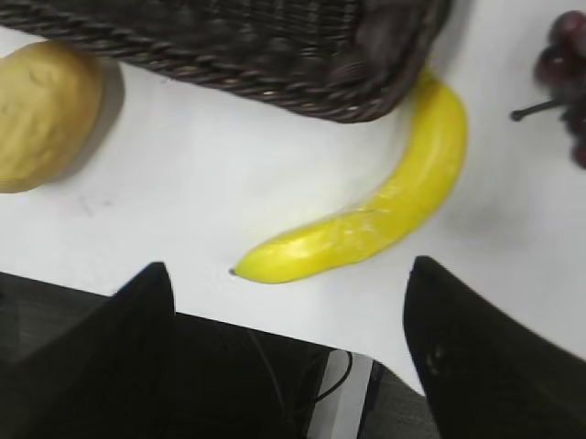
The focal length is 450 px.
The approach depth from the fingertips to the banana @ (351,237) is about 14.0 cm.
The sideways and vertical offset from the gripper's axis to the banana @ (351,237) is 3.9 cm to the right and 5.9 cm down.
